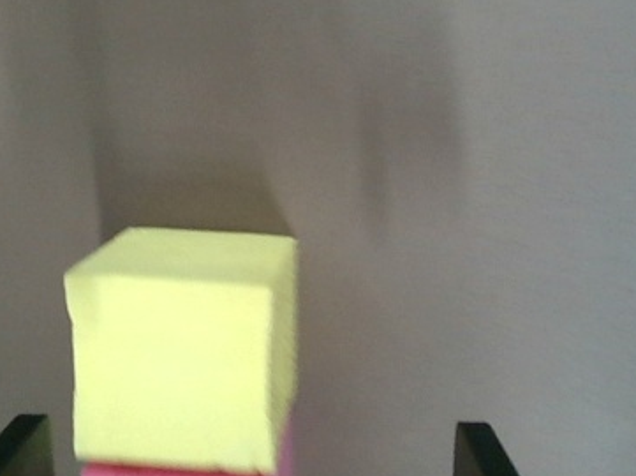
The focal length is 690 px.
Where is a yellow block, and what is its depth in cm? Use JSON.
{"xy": [184, 314], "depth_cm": 19.6}
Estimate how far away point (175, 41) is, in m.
0.24
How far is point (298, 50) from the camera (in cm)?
23.4
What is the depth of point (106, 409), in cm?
20.5
